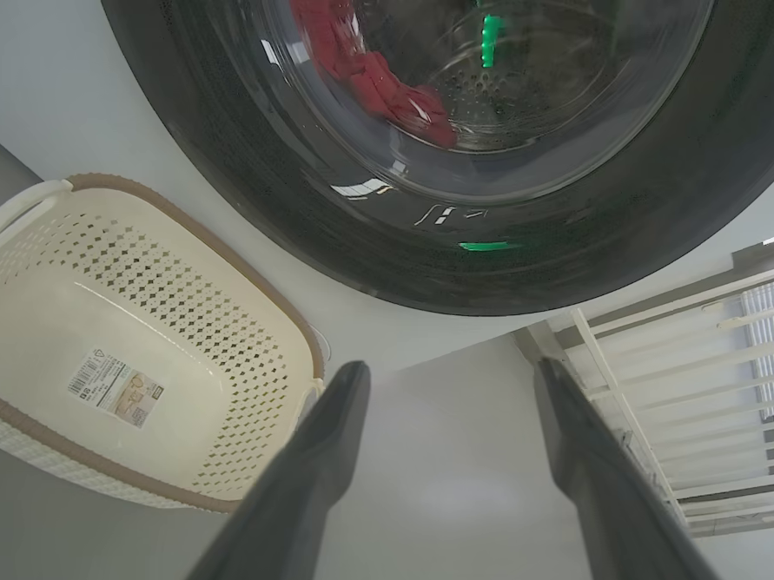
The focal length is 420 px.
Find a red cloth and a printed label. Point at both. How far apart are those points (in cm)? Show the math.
Red cloth: pixel (402, 102), depth ≈ 39.2 cm
Printed label: pixel (113, 387), depth ≈ 40.6 cm
Difference in the image plane ≈ 39.3 cm
Depth difference = 40.6 − 39.2 = 1.4 cm
Total distance = √(difference in the image plane² + depth difference²) = √(39.3² + 1.4²) = 39.3 cm
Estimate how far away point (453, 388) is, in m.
1.020
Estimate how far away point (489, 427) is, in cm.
110.6
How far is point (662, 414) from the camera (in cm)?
186.8
